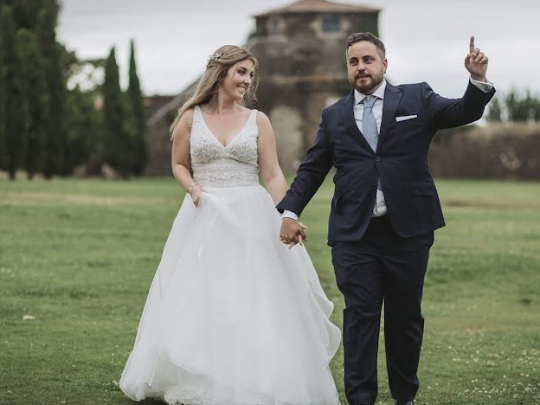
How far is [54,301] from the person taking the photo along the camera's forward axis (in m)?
11.7

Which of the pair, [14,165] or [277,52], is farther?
[277,52]

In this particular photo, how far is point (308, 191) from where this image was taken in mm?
6699

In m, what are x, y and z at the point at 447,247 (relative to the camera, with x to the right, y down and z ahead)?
(3.06, 0.77, 17.92)

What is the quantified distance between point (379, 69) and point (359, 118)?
1.08ft

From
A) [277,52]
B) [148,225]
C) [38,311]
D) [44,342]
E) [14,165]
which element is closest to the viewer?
[44,342]

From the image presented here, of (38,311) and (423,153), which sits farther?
(38,311)

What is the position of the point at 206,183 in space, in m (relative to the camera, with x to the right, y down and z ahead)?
(-0.43, -0.13, 7.04)

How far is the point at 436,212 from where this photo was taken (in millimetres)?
6451

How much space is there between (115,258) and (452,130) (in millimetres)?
48852

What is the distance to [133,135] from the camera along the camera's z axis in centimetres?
4641

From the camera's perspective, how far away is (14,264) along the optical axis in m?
14.0

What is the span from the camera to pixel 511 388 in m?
7.55

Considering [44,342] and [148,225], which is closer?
[44,342]

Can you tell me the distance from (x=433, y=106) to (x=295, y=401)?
6.54 ft

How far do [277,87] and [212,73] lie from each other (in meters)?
58.1

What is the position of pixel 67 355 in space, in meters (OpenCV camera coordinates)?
(-1.64, 1.24, 8.53)

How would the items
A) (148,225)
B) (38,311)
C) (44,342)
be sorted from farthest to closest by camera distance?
1. (148,225)
2. (38,311)
3. (44,342)

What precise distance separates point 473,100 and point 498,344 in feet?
13.7

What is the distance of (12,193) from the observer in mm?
24164

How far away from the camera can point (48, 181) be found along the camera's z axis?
105 feet

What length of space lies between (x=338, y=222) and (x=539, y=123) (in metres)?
51.7

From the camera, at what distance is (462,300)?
12.9 m
